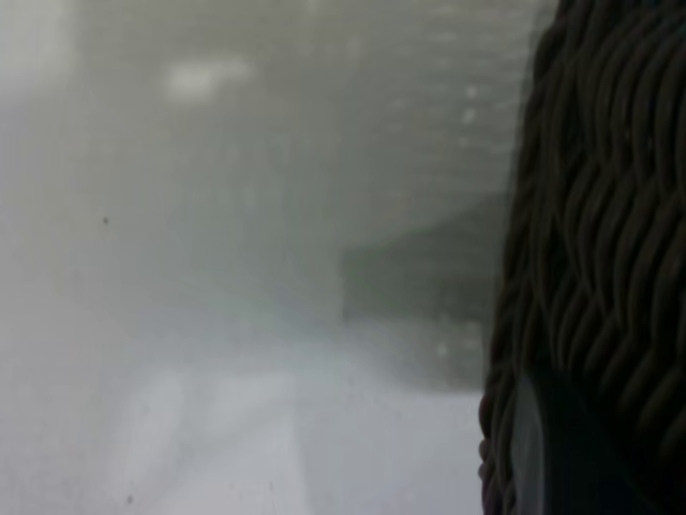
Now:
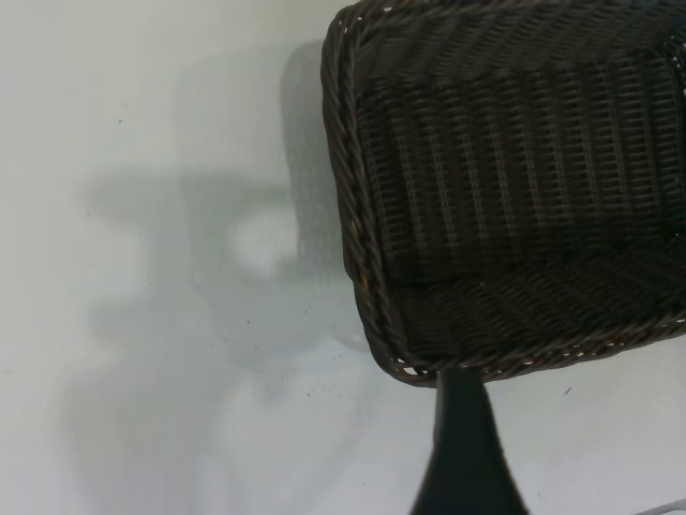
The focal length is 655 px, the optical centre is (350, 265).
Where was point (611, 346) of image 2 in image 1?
out of view
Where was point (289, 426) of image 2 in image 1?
out of view
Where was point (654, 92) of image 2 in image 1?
out of view
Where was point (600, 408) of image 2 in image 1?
out of view
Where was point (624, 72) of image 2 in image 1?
out of view
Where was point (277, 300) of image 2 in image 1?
[224, 419]
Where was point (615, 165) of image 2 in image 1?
out of view
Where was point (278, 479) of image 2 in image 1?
out of view
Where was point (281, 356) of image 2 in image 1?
out of view
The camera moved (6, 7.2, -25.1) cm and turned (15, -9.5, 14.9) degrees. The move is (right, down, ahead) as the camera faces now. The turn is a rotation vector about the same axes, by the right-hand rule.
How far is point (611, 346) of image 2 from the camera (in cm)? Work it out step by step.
Same point in image 1: out of view, so can't triangulate
Estimated depth ≈ 35.7 cm
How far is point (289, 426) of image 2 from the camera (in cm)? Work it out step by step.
Same point in image 1: out of view, so can't triangulate
Estimated depth ≈ 42.8 cm
